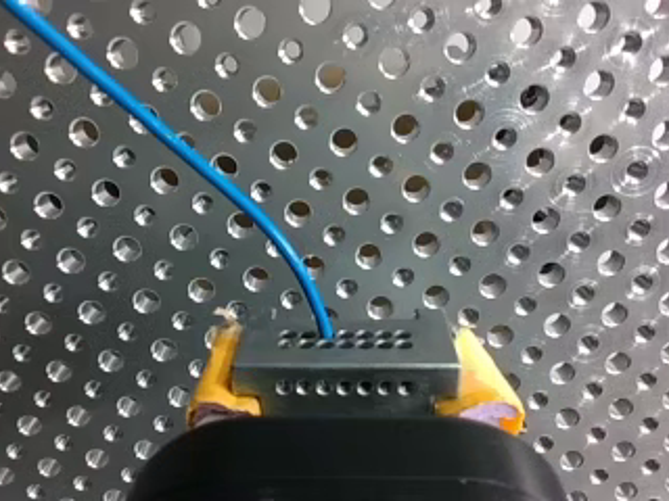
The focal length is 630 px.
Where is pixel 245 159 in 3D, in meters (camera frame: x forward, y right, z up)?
(0.202, -0.028, 0.029)

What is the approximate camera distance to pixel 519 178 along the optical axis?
8.05 inches

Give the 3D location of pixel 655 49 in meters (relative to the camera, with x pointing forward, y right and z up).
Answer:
(0.192, 0.097, 0.061)

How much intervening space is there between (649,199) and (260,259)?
13.0cm

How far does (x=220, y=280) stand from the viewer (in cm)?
21.6

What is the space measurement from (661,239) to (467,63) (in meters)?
0.089

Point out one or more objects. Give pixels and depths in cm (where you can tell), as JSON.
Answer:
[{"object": "blue cable", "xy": [203, 174]}, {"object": "grey connector", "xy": [345, 368], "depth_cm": 11.8}]

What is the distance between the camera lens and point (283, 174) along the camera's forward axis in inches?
8.02

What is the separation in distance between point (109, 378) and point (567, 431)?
0.172m

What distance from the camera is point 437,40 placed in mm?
190

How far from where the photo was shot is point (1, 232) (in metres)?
0.210

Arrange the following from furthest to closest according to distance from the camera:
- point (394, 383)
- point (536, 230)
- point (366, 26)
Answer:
point (536, 230)
point (366, 26)
point (394, 383)

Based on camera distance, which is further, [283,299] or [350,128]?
[283,299]

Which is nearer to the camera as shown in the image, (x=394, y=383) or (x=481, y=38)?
(x=394, y=383)

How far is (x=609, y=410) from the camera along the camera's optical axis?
0.772 feet

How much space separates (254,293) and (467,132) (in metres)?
0.089

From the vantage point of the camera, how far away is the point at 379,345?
0.406 feet

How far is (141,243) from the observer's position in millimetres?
211
